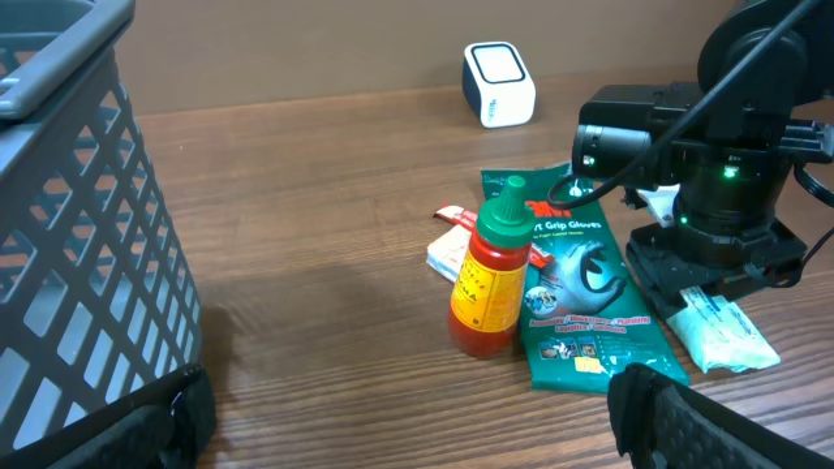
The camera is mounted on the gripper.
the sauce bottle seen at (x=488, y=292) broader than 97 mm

Nope

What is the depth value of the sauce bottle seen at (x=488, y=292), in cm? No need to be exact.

32 cm

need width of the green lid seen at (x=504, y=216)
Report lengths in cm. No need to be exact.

4 cm

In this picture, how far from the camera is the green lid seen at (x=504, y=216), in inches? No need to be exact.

11 in

